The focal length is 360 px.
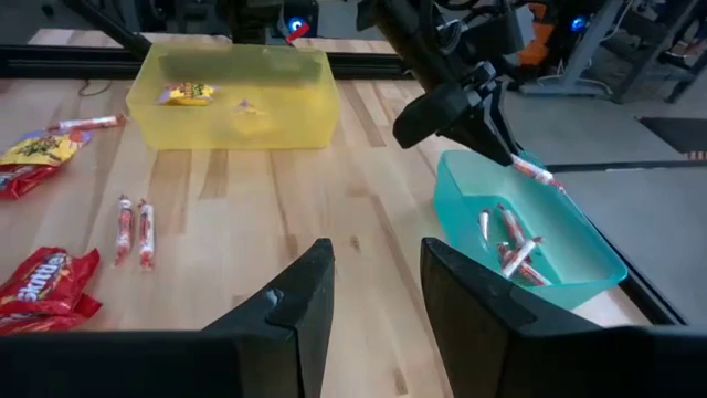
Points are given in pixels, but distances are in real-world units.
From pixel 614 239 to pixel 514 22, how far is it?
75.12 inches

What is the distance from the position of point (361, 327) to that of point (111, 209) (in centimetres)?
28.7

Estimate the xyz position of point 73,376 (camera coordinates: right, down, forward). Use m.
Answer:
(-0.028, 0.018, 0.036)

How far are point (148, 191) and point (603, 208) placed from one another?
7.236 feet

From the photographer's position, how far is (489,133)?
0.346 m

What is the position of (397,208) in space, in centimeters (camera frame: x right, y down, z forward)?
(5.4, 1.2, 43.3)

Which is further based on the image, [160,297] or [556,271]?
[556,271]

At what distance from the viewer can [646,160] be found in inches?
91.78

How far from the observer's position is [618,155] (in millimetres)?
2332

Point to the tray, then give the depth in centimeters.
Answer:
[574, 260], 37.8 centimeters

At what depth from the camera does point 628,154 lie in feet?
7.740

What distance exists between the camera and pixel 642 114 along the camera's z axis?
2817mm

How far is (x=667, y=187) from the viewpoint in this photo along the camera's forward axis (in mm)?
2149

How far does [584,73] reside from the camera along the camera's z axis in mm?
2982

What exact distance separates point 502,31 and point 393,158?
0.229 meters

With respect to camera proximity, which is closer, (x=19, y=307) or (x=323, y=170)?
(x=19, y=307)

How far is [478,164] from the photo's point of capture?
1.428 feet

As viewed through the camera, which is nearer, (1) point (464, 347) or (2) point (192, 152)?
(1) point (464, 347)
